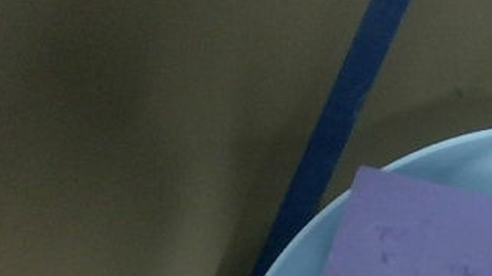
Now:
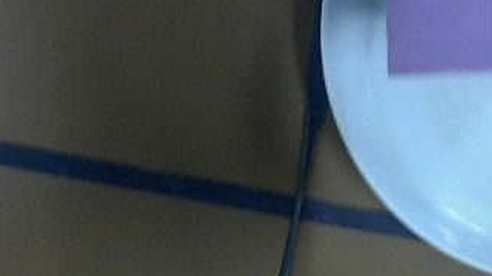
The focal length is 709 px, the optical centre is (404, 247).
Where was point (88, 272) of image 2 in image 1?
out of view
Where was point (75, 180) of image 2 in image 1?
out of view
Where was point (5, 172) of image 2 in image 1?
out of view
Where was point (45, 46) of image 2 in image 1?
out of view
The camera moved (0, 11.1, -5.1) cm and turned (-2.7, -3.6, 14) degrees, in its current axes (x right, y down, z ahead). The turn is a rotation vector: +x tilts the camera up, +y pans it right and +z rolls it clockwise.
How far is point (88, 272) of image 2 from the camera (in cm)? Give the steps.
Same point in image 1: out of view, so can't triangulate
Depth by eye: about 29.9 cm
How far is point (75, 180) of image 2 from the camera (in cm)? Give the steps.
Same point in image 1: out of view, so can't triangulate
Depth by eye: about 28.9 cm
